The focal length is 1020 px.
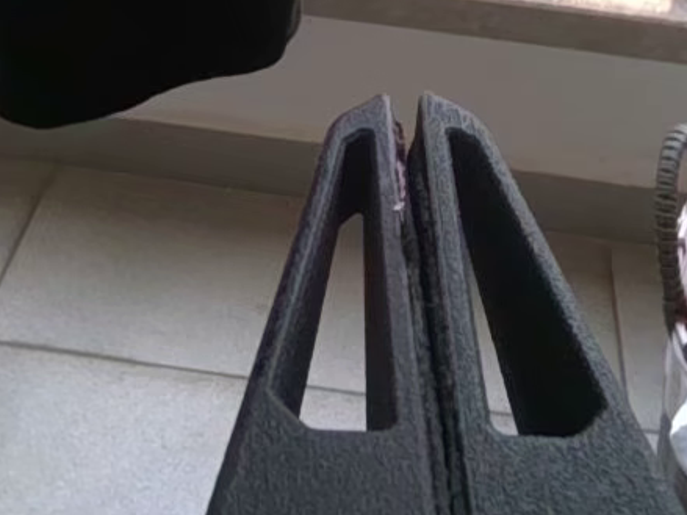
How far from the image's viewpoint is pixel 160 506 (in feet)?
2.771

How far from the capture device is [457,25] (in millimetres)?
916

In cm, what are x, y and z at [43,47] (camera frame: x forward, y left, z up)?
(33.1, 10.0, 7.0)

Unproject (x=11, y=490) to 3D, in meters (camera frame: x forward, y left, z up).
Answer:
(0.842, 0.272, -0.188)

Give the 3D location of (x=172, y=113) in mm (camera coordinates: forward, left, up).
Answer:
(1044, 178, 151)

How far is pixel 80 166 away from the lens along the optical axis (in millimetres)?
1099

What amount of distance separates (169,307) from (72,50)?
66.5 centimetres

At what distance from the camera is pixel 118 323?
0.967m

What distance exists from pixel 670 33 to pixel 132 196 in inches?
22.05

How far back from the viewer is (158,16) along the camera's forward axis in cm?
33.2

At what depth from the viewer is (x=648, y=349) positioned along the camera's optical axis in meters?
1.000

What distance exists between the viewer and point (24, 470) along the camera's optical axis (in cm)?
85.6

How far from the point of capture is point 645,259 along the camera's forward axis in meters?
1.079

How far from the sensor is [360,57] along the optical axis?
0.958m
